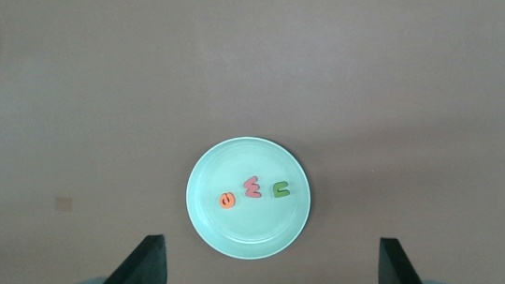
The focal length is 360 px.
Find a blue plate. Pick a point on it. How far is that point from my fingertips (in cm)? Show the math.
Where the fingertips would meet: at (276, 245), depth ≈ 16.4 cm
Blue plate: at (248, 190), depth ≈ 59.1 cm
Forward = object depth - fingertip depth = 59.1 - 16.4 = 42.7 cm
Right of the fingertips ≈ -7.3 cm
Down from the fingertips ≈ 6.7 cm
Distance = √(forward² + right² + down²) = √(42.7² + (-7.3)² + 6.7²) = 43.8 cm
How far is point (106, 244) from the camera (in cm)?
61.5
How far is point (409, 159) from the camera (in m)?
0.581
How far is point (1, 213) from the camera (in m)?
0.620
